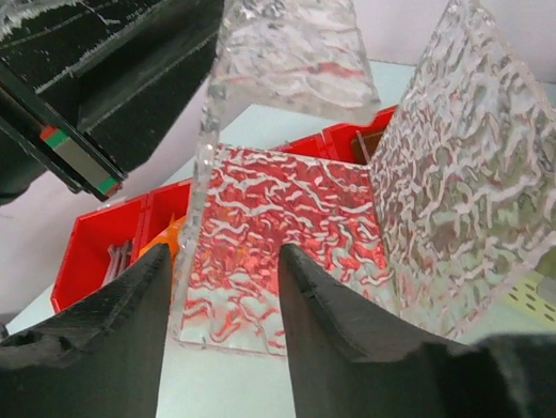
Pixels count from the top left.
**is the surface at 120,42 behind the surface at 385,319 depth-wise
Answer yes or no.**
yes

**Which is the far one, the surface at 110,43 or the surface at 233,10?**
the surface at 110,43

**Need depth of the surface at 33,219 from the camera.**
67.5 centimeters

**The surface at 79,89 or the surface at 395,81: which one is farther away from the camera?**
the surface at 395,81

**Can you measure the surface at 110,43 to the surface at 385,319?**
9.9 centimeters

